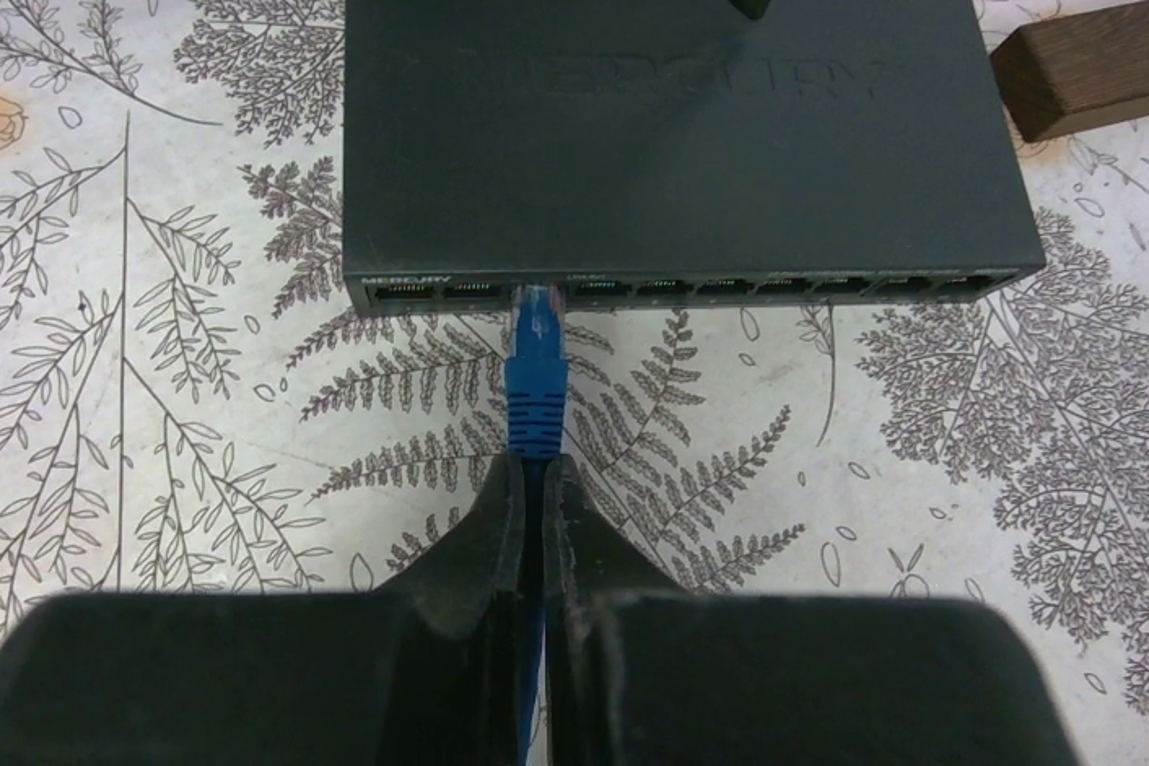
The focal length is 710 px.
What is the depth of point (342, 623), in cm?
3.3
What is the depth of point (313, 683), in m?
0.031
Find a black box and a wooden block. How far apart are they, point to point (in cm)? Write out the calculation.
Black box: pixel (620, 143), depth ≈ 14.4 cm
Wooden block: pixel (1114, 65), depth ≈ 19.2 cm
Gap across the image ≈ 14.7 cm
Depth gap = 19.2 - 14.4 = 4.8 cm
Distance = √(gap across the image² + depth gap²) = √(14.7² + 4.8²) = 15.5 cm
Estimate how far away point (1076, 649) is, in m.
0.162
